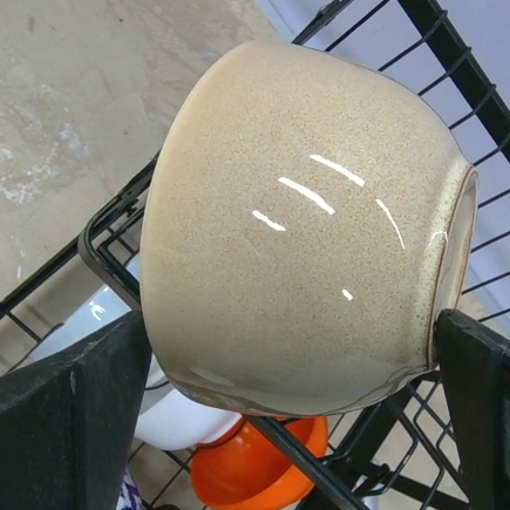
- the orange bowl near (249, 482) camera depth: 34.6 centimeters
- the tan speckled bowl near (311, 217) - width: 8.3 centimeters
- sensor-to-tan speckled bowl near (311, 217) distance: 11.3 centimeters
